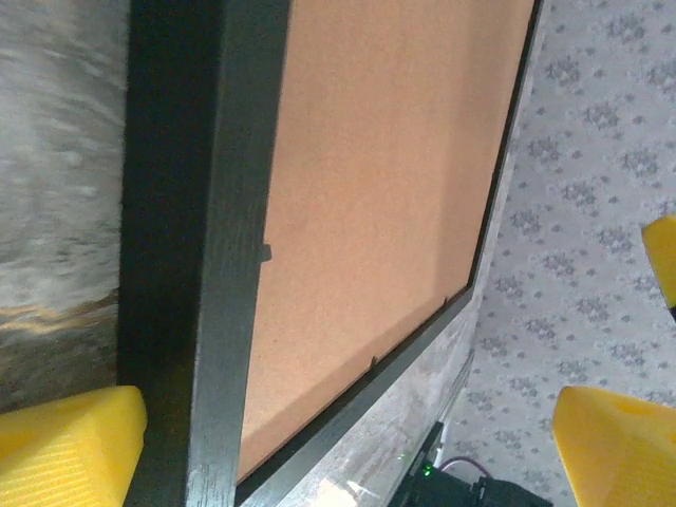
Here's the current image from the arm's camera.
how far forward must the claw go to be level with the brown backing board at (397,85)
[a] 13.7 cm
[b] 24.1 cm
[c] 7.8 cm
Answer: [a] 13.7 cm
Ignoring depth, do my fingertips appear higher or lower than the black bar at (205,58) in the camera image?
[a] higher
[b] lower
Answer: [b] lower
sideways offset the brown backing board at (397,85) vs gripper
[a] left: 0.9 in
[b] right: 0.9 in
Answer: [b] right: 0.9 in
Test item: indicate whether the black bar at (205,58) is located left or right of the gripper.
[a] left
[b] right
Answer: [a] left
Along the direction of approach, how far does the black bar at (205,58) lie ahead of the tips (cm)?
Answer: 1.9 cm
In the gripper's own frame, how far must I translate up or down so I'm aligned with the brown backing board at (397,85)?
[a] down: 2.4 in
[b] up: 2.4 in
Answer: [b] up: 2.4 in
